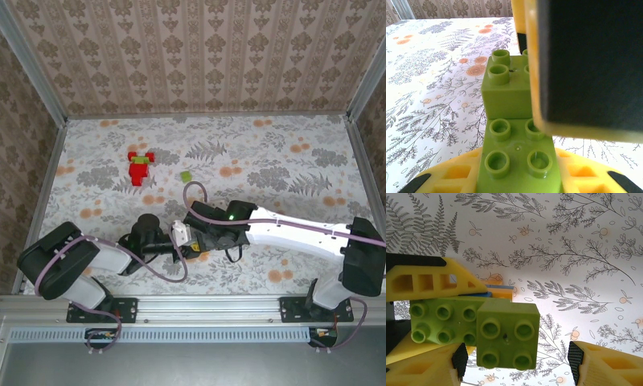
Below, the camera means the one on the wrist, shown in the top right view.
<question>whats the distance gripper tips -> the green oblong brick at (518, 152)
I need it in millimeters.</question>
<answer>32 mm</answer>
